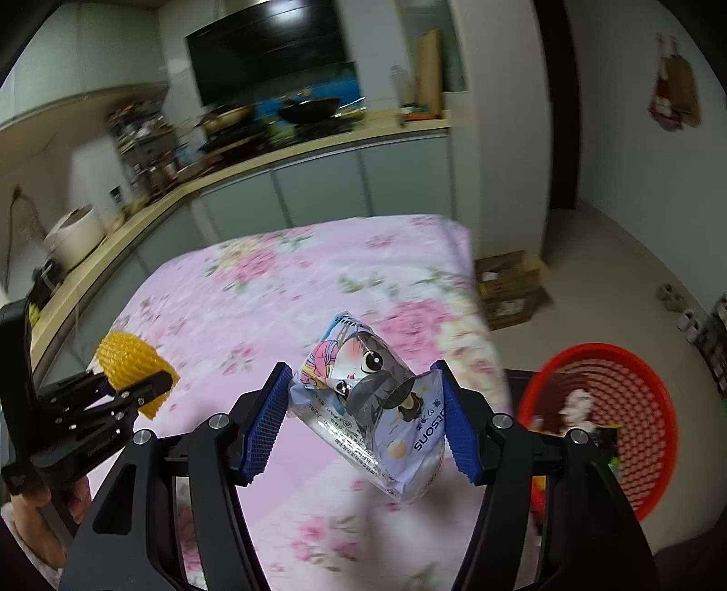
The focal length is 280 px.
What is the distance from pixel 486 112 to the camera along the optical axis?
0.683 meters

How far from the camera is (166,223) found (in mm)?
901

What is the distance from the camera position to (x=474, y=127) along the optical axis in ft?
2.427

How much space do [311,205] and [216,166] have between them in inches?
23.33

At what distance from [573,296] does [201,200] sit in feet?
6.001

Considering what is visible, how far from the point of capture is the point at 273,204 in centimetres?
112.4

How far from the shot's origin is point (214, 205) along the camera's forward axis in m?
1.092

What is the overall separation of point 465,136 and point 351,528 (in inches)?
42.62

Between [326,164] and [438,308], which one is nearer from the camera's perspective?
[438,308]

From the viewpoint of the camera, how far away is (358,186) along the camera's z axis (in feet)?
3.619

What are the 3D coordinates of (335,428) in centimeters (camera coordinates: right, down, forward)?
(-0.9, 4.8, 9.5)

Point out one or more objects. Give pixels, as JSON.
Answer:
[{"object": "red mesh basket", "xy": [627, 409]}, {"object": "net", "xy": [130, 366]}, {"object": "rice cooker", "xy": [75, 237]}]

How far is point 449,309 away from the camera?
288mm

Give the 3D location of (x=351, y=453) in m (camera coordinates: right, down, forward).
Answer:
(-0.004, 0.057, 0.092)

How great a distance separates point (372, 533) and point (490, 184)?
3.303ft

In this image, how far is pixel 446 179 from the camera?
1097 millimetres

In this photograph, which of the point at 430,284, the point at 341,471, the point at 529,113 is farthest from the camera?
the point at 529,113

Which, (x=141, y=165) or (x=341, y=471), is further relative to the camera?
(x=141, y=165)
